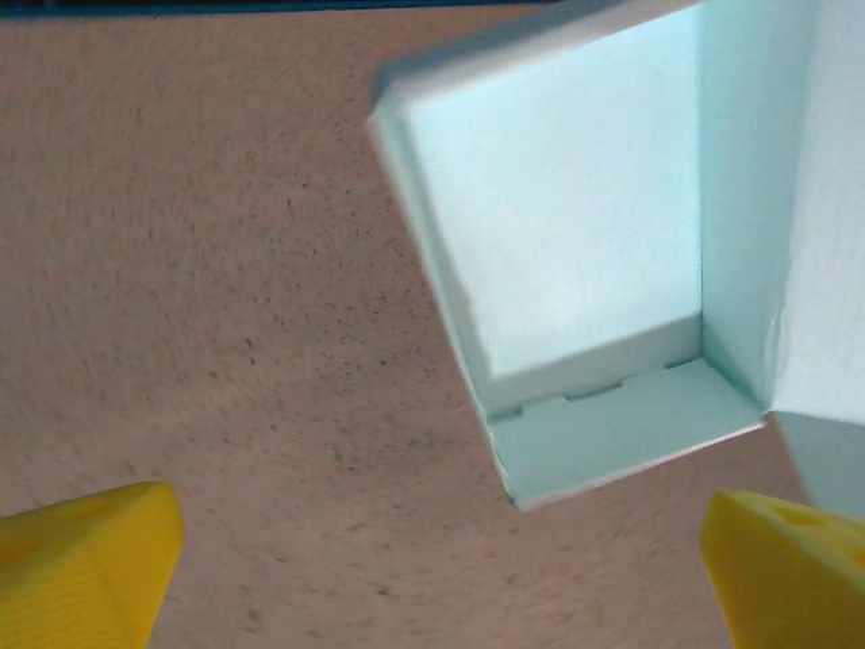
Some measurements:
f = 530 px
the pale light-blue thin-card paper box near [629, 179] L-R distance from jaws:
Right 60 millimeters.
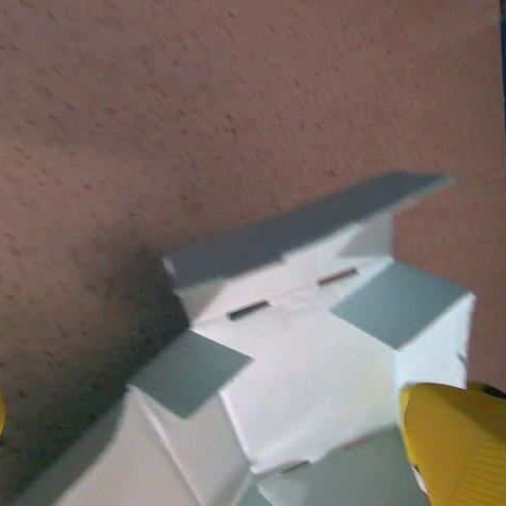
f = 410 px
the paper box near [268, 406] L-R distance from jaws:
Right 38 millimeters.
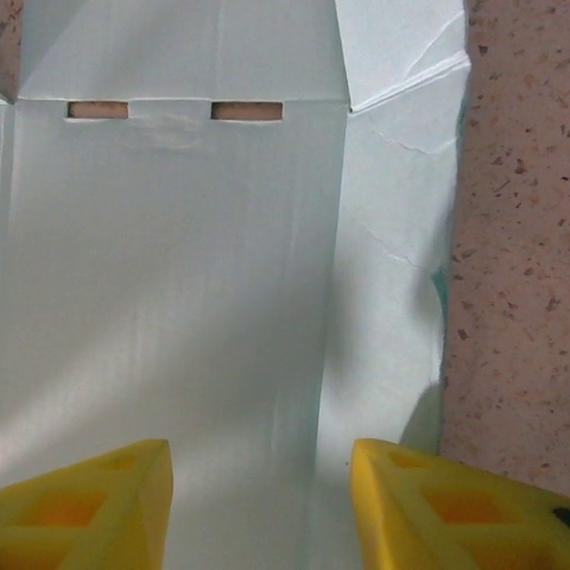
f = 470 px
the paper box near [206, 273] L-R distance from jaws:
Left 15 millimeters.
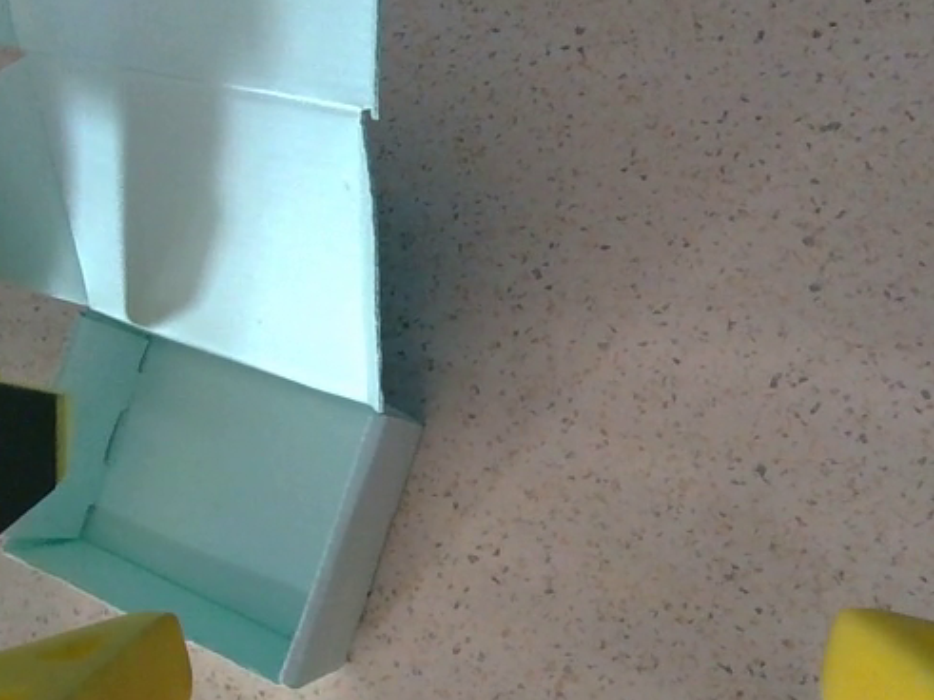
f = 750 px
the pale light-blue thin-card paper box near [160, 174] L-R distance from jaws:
Left 117 millimeters.
